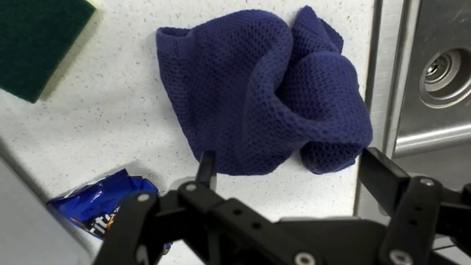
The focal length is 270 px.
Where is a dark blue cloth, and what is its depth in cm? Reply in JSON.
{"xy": [259, 76], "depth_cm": 17.8}
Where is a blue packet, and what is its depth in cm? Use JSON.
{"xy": [87, 205], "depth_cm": 26.5}
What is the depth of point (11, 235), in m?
0.333
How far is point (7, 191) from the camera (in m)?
0.301
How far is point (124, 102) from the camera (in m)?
0.272
